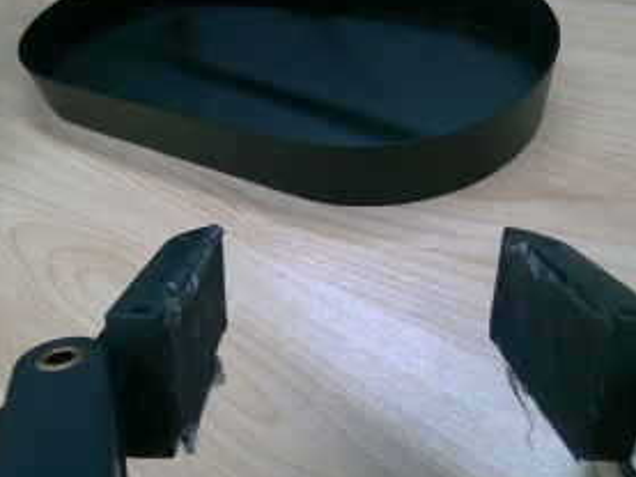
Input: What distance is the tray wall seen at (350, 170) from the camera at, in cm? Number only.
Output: 18.3
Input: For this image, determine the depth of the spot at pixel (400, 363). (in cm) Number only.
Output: 15.0
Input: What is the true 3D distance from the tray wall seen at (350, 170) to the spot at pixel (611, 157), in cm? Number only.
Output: 10.4
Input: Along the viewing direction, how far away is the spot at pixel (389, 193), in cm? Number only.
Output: 18.9
